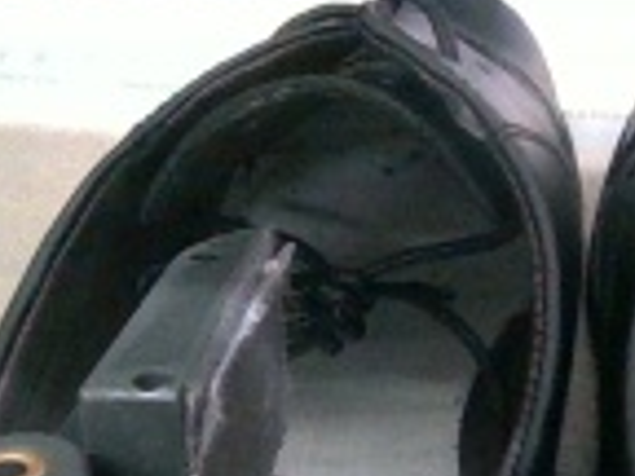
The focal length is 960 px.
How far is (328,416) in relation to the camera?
23.1cm

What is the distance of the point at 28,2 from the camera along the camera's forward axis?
1.355 ft

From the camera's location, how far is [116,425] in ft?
0.245

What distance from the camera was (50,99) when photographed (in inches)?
13.89

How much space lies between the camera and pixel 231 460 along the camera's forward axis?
8.3 centimetres

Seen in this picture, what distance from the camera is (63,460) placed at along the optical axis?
71 mm
